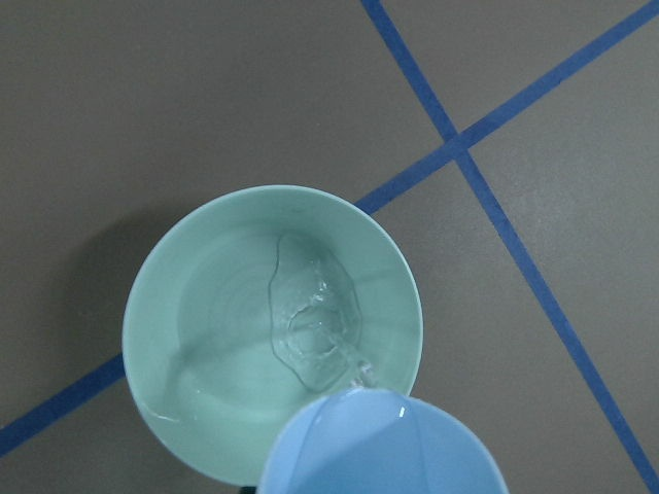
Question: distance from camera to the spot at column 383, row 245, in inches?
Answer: Around 8.0 in.

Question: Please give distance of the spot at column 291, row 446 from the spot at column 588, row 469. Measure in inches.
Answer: Around 8.4 in.

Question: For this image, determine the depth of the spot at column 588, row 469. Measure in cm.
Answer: Around 27.7 cm.

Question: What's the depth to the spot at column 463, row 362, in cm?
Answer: Around 25.8 cm.

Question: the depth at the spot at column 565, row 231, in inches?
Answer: Around 11.0 in.

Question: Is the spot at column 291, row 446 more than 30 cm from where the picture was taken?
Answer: No.

